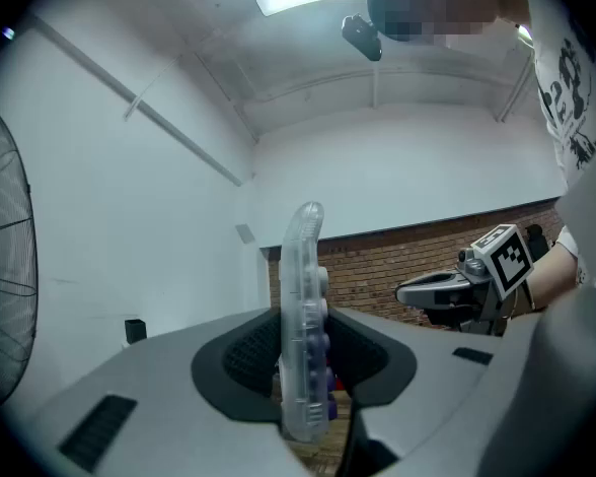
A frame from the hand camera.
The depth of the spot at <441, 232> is 134 centimeters.
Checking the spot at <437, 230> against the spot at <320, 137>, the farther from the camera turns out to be the spot at <320, 137>.
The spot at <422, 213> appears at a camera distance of 133 centimeters.
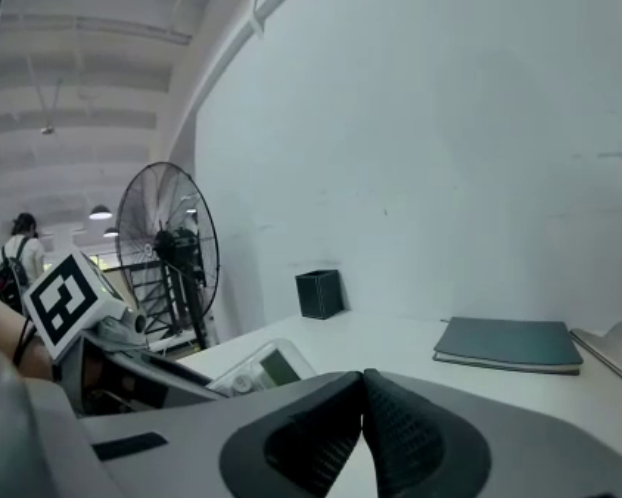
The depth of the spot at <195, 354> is 53 centimeters.
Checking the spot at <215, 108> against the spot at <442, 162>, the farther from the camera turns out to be the spot at <215, 108>.
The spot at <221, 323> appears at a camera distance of 171 centimeters.
